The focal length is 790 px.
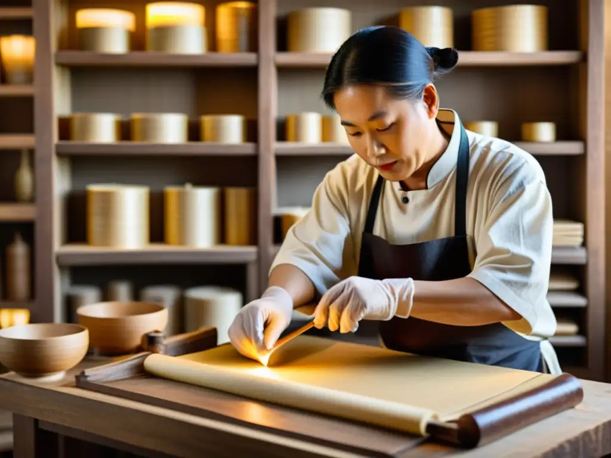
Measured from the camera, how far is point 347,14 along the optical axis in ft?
12.1

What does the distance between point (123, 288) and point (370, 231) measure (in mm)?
1844

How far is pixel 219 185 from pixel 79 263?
31.8 inches

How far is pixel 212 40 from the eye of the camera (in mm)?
3977

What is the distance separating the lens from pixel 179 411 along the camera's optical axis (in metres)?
1.54

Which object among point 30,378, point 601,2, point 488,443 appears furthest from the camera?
point 601,2

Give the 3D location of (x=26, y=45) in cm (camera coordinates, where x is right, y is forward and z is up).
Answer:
(-130, 367, 86)

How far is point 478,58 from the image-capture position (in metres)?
3.58

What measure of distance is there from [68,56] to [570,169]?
8.08 ft

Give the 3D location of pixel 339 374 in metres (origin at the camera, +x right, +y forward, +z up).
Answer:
(0.07, 1.73, -0.32)

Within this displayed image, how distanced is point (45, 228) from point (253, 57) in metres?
1.24

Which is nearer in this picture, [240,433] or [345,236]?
[240,433]

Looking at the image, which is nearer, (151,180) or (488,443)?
(488,443)

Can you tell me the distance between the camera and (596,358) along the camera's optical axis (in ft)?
11.8

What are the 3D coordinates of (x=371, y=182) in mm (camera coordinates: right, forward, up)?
(195, 2326, 139)

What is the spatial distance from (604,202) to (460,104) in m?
0.83

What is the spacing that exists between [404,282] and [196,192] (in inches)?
77.9

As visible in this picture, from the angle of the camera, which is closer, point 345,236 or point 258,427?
point 258,427

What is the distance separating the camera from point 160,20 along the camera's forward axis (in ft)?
12.0

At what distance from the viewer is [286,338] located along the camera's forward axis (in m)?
1.92

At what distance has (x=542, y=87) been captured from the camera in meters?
3.90

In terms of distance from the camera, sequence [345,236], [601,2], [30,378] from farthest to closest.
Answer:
[601,2], [345,236], [30,378]

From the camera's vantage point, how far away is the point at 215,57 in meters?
3.62
